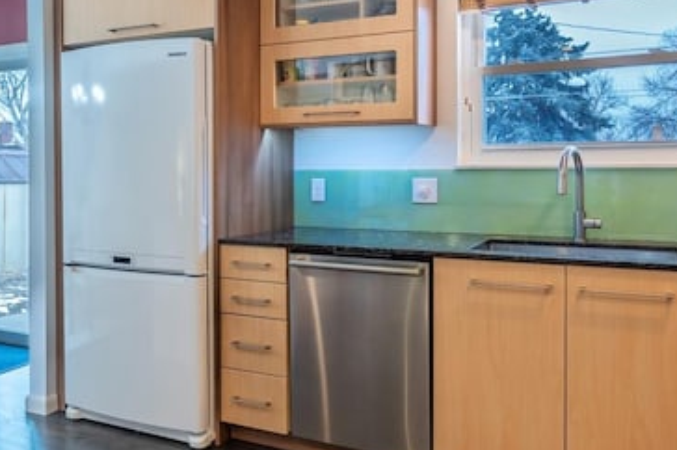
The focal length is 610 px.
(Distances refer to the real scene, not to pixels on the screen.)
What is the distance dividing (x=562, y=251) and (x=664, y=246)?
0.38 m

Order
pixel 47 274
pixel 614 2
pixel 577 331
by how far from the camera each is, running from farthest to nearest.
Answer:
pixel 47 274 > pixel 614 2 > pixel 577 331

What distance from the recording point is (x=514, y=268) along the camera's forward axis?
2.13 meters

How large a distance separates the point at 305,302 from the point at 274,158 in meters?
0.86

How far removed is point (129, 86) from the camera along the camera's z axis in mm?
2679

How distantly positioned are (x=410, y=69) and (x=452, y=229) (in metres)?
0.77

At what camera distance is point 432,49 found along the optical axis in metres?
2.77

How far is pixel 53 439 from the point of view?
2.83 m

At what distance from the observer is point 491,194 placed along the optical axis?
8.98 feet

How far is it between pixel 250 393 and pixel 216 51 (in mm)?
1481

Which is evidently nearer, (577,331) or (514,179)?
(577,331)

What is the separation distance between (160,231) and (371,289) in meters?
0.97

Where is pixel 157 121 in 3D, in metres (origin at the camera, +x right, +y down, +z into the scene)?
(-0.78, -0.45, 2.63)

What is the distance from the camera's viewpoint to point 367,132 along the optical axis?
2.97m

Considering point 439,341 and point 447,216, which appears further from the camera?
point 447,216

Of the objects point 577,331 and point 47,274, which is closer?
point 577,331

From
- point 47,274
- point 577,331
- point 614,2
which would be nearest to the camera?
point 577,331

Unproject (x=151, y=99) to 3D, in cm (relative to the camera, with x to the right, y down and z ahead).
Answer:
(-81, -55, 263)

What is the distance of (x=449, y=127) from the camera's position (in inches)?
111

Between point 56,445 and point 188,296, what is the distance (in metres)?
0.90

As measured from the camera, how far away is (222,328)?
8.95 feet

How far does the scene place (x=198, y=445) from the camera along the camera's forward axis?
8.86 ft

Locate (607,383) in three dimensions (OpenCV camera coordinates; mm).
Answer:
(882, 517, 2028)
